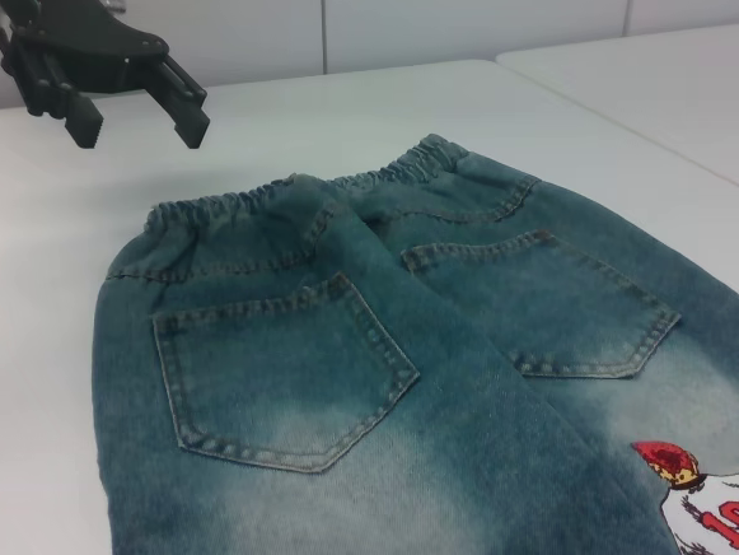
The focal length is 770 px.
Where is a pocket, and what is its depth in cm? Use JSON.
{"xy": [279, 382], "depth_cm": 37.9}
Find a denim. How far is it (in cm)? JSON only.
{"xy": [415, 357], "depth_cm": 38.1}
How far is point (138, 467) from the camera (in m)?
0.333
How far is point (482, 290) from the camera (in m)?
0.445
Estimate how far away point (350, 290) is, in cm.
43.9
